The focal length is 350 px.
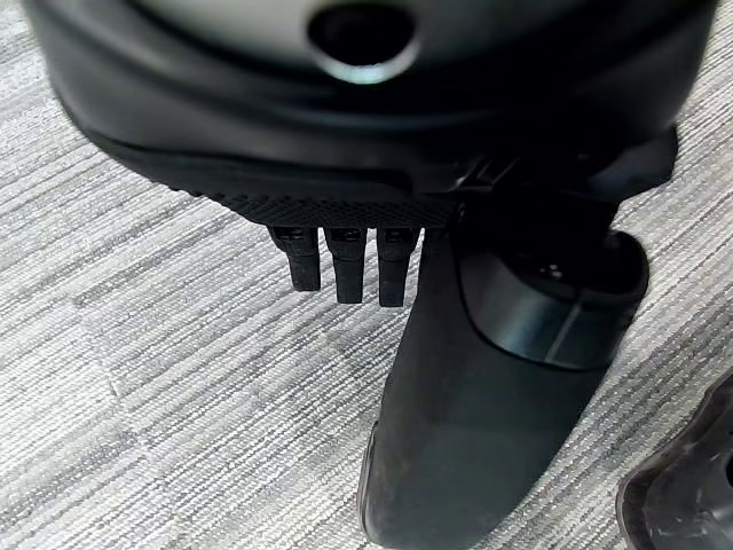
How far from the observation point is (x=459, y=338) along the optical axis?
64mm

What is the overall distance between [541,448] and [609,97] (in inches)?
2.46

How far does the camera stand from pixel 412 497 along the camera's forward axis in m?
0.09

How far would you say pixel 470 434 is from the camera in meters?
0.07

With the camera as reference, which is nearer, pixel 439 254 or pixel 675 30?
pixel 675 30

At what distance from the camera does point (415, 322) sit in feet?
0.26

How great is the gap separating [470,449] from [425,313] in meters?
0.03

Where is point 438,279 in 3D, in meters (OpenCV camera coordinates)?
(0.011, -0.002, 0.069)

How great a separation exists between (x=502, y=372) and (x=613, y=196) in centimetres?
3.6

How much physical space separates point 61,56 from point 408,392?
0.08 meters

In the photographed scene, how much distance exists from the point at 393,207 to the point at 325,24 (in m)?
0.04

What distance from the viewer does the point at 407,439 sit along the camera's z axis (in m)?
0.08

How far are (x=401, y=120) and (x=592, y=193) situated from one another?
36 mm

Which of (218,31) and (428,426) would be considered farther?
(428,426)

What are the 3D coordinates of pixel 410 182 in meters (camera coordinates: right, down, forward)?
(0.005, -0.018, 0.060)

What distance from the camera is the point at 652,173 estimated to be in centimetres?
5.8

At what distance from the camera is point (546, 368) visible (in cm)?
5.9

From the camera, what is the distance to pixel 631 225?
39.6cm

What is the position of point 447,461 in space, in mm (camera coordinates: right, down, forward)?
(14, 39, 78)

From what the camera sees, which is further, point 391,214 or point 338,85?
point 391,214

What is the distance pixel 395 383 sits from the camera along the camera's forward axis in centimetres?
8.7
